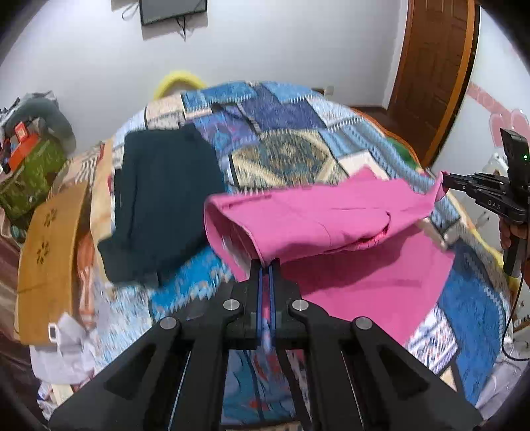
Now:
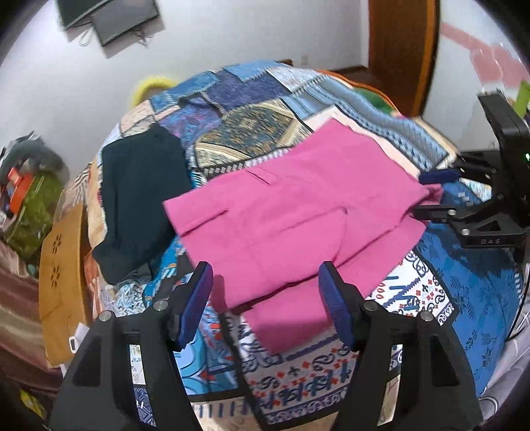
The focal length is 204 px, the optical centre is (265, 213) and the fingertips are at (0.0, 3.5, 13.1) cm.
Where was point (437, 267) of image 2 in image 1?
[448, 314]
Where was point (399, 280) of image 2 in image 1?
[425, 323]
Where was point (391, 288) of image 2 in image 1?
[419, 330]
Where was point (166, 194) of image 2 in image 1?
[196, 204]
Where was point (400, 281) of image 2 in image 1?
[425, 324]
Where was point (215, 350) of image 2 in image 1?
[268, 380]
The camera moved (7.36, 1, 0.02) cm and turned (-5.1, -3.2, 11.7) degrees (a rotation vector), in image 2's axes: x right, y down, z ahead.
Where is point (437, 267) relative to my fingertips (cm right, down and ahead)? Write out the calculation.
In image 1: (448, 314)
Lens distortion: too large to triangulate
Depth by eye: about 12.7 cm
Right of the camera: about 15.1 cm
Down from the camera: about 4.8 cm
Offset = (right, down, depth) - fingertips = (15.1, 4.8, 12.7) - (0.0, 3.5, 13.1) = (15.1, 1.3, -0.4) cm
Between the fingers? no
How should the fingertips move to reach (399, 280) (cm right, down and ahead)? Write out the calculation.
In image 1: (425, 323)
Lens distortion: too large to triangulate
Depth by eye: about 12.7 cm
Right of the camera: about 10.3 cm
Down from the camera: about 5.2 cm
Offset = (right, down, depth) - fingertips = (10.3, 5.2, 12.7) - (0.0, 3.5, 13.1) = (10.3, 1.7, -0.4) cm
Between the fingers? no
